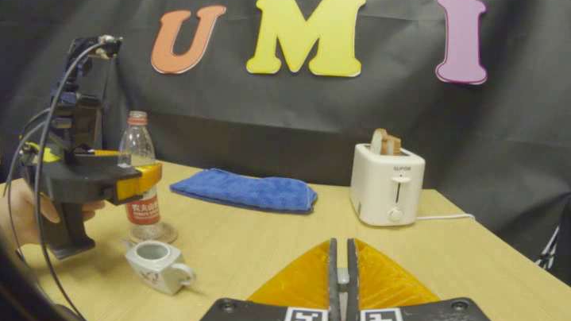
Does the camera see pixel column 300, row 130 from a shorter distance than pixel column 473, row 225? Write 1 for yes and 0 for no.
0
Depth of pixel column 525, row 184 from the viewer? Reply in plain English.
From where the picture was taken, pixel column 525, row 184 is about 46.6cm away.
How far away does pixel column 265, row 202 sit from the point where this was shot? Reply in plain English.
In camera coordinates, pixel column 265, row 202 has a depth of 58.6cm.
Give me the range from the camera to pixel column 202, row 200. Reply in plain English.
From where the picture was taken, pixel column 202, row 200 is about 61.5cm away.
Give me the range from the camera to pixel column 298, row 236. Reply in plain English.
Pixel column 298, row 236 appears at a camera distance of 46.9cm.
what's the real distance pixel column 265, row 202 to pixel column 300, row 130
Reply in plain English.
The Euclidean distance from pixel column 265, row 202 to pixel column 300, row 130 measures 25.9cm.
